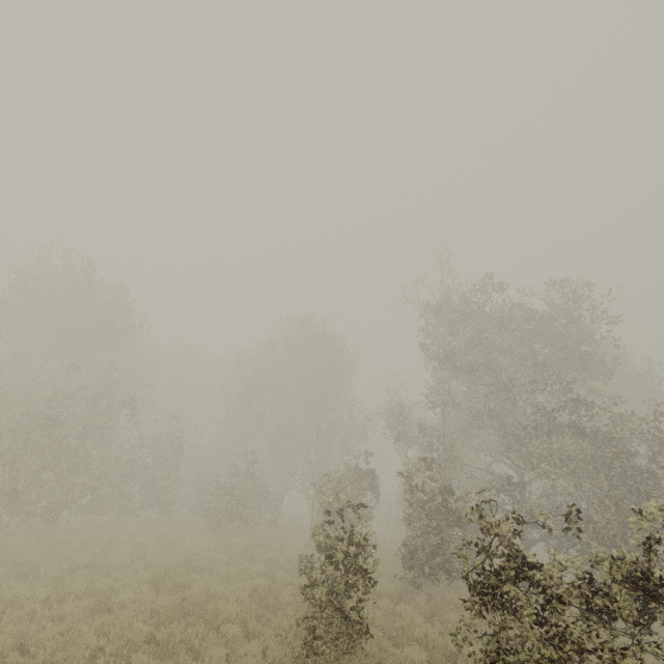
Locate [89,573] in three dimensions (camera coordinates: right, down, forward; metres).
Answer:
(-7.35, 7.32, 10.08)

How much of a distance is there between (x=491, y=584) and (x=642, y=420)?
1112 centimetres

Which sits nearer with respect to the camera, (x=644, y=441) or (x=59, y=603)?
(x=59, y=603)

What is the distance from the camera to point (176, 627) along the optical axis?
750 centimetres

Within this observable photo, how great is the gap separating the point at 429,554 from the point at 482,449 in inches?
352

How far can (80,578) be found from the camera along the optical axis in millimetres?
9508

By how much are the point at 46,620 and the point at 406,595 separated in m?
10.8

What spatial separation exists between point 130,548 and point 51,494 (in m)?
5.74

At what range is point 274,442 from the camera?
25062 millimetres

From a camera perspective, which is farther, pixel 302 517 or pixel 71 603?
pixel 302 517

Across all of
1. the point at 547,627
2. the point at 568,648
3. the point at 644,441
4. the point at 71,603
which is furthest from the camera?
the point at 644,441

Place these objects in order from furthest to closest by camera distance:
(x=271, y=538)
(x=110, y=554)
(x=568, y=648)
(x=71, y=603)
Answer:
(x=271, y=538), (x=110, y=554), (x=71, y=603), (x=568, y=648)

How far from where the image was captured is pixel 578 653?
4492mm

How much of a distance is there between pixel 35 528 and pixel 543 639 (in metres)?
19.1

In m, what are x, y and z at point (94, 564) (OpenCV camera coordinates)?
(-8.02, 7.88, 11.23)

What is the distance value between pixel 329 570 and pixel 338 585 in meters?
0.34

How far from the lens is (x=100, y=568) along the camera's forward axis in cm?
1070

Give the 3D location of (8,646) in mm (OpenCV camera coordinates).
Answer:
(-5666, 5520, 5820)

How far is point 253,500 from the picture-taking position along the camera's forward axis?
20797mm

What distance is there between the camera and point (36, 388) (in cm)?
1345

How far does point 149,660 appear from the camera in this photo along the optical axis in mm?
5879

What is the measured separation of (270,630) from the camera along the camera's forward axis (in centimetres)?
798

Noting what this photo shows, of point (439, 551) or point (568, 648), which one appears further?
point (439, 551)
